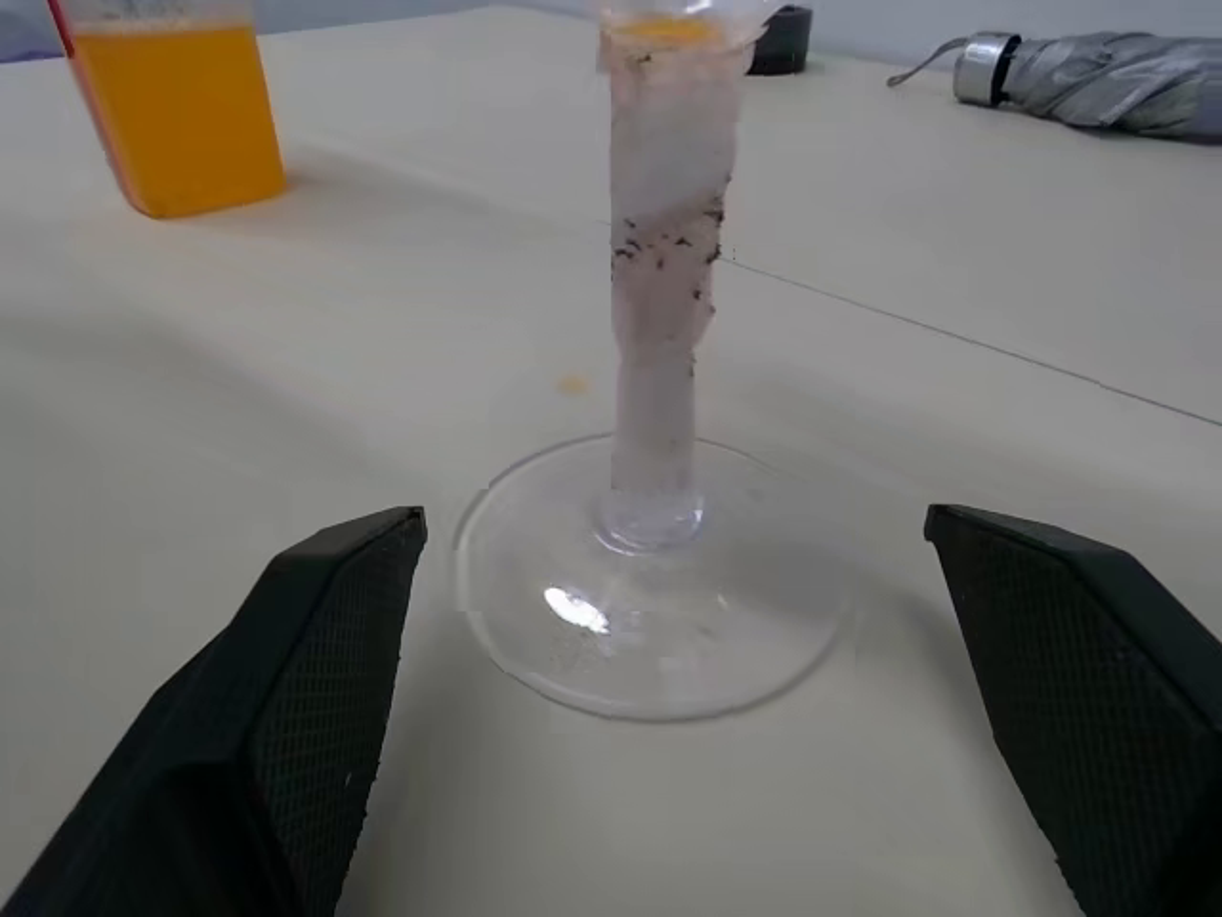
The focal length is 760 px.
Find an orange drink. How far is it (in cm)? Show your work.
Location: (180, 107)
Edges: (98, 127), (266, 91)
Apparent span = sqrt((266 - 98)^2 + (127 - 91)^2) = 172 px
Real span ≈ 5.8 cm
Distance = focal length * real span / apparent span = 760 * 5.8 / 172 = 25.6 cm
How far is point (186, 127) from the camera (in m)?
0.267
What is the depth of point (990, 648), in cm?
8.9
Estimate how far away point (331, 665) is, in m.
0.069
